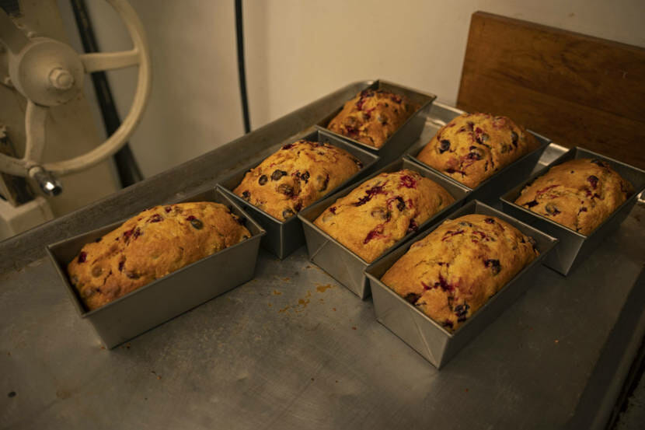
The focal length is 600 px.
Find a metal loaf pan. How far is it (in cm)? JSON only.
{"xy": [166, 287], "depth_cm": 57.8}
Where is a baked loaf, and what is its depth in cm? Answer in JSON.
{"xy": [151, 248], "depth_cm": 58.6}
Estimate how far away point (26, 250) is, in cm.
66.4
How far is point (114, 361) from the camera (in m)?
0.581
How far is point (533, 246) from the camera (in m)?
0.632
